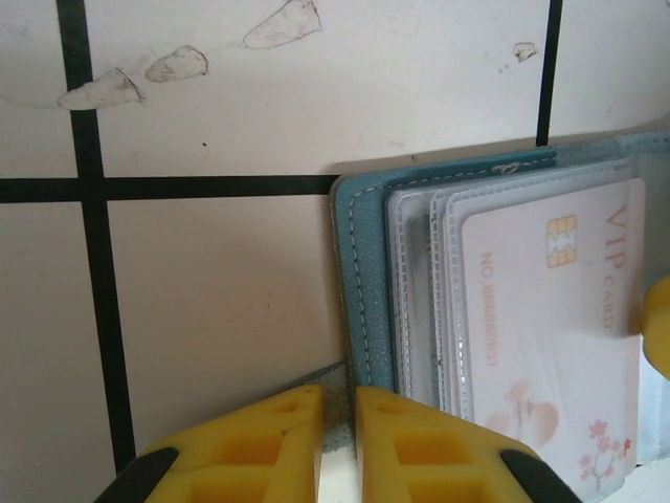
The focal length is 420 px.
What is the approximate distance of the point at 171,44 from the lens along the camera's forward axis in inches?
2.77

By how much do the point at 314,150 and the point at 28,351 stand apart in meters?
0.06

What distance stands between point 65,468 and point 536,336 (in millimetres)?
103

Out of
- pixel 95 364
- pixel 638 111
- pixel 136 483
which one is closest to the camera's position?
pixel 136 483

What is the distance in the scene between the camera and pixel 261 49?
7.6 centimetres

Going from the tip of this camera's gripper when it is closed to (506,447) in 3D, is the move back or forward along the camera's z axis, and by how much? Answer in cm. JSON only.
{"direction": "back", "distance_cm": 3.0}

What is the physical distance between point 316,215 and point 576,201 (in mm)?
60

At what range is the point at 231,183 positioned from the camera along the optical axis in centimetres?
7.8

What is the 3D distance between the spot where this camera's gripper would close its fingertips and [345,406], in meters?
0.003

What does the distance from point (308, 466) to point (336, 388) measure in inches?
1.27

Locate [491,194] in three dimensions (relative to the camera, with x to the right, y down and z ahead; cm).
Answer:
(3.3, -1.3, 8.7)

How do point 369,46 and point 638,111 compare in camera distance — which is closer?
point 369,46

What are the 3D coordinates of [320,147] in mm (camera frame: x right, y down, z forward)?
(-2, -21, 83)

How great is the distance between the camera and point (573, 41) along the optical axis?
0.328 feet

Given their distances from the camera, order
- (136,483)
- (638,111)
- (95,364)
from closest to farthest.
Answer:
(136,483), (95,364), (638,111)

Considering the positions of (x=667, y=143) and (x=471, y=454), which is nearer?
(x=471, y=454)

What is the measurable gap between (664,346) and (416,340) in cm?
6.1

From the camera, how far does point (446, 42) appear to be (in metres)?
0.09

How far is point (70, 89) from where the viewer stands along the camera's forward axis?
0.07 metres

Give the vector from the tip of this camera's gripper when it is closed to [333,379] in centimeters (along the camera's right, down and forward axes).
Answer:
(-0.1, -0.6, 0.0)

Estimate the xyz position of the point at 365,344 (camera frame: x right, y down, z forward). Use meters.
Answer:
(0.007, 0.020, 0.090)

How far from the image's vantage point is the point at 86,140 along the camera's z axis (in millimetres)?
69

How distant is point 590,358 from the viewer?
0.10 m

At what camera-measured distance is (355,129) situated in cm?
8.5

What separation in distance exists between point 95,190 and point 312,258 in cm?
4.2

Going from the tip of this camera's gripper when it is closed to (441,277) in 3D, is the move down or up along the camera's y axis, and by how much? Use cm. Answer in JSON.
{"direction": "up", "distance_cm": 2.9}
